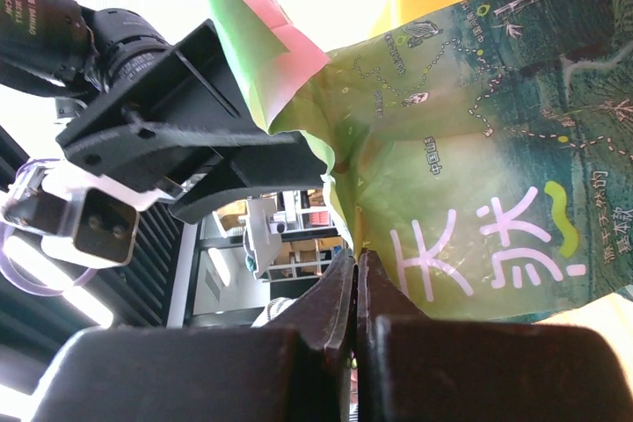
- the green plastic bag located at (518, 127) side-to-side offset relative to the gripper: 2.5in to the right
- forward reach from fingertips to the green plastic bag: 1.1in
